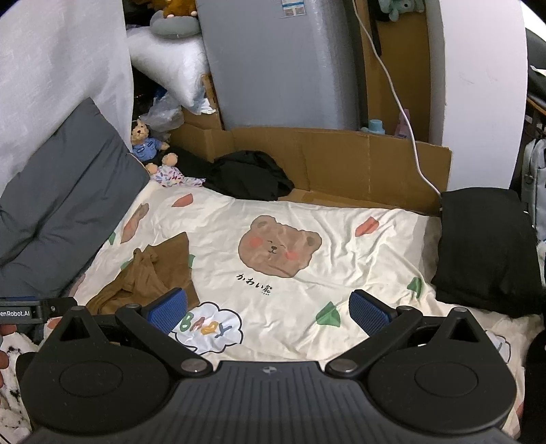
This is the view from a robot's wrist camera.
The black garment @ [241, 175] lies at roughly 83.2 centimeters from the camera.
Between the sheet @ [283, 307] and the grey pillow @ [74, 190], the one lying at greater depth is the grey pillow.
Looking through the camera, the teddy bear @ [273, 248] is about 65.8 centimeters away.
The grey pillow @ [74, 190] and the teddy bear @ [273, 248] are 67.9 centimeters apart.
